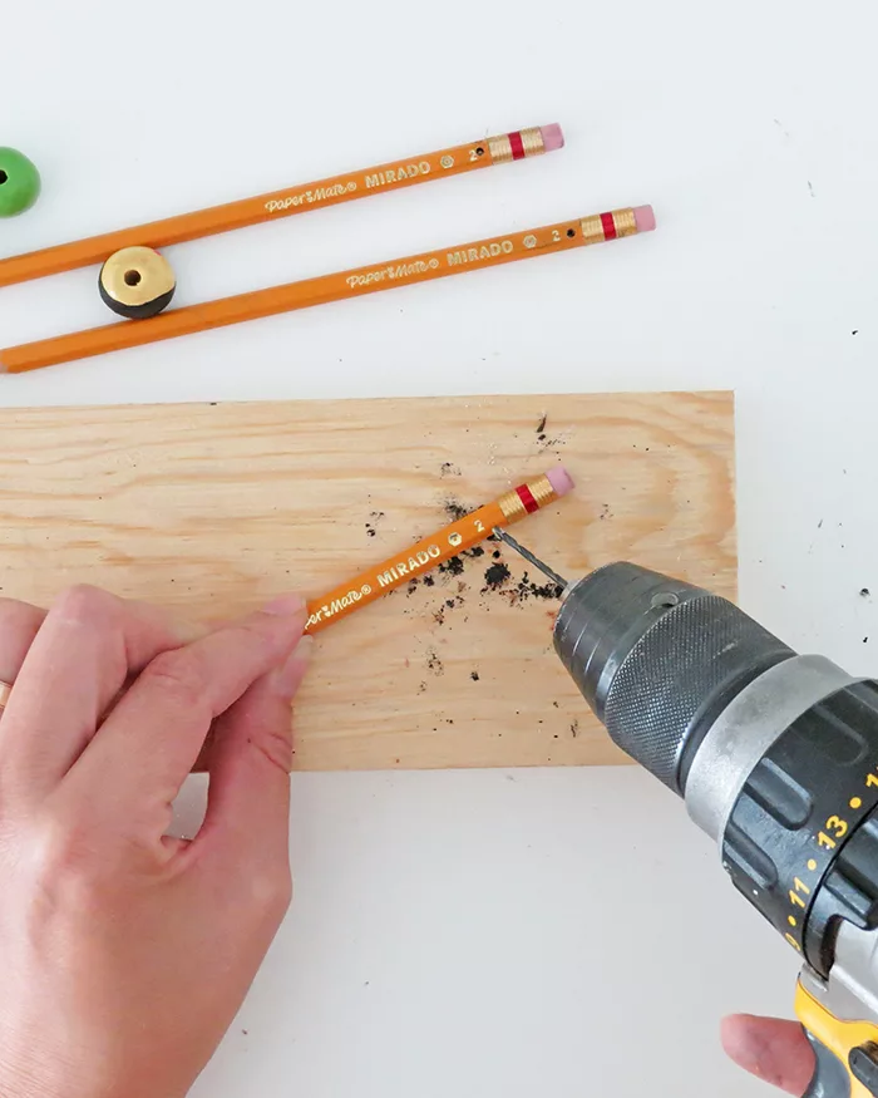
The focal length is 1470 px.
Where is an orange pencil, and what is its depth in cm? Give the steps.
Pixel: (438, 549)
Edges: (305, 626), (568, 476)
Size in the image = √((568 - 305)² + (626 - 476)²) = 303 px
True size ≈ 8.1 cm
Depth = focal length × true size / size in the image = 1470 × 8.1 / 303 = 39.3 cm
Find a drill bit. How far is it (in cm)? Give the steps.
Pixel: (531, 557)
Edges: (494, 528), (566, 587)
Size in the image = √((566 - 494)² + (587 - 528)²) = 93 px
True size ≈ 2.5 cm
Depth = focal length × true size / size in the image = 1470 × 2.5 / 93 = 39.5 cm
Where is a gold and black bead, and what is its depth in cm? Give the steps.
Pixel: (137, 282)
Edges: (98, 280), (176, 285)
Size in the image = √((176 - 98)² + (285 - 280)²) = 78 px
True size ≈ 2.2 cm
Depth = focal length × true size / size in the image = 1470 × 2.2 / 78 = 41.5 cm
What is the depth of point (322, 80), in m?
0.429
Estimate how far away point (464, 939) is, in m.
0.408
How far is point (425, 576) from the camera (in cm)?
39.8
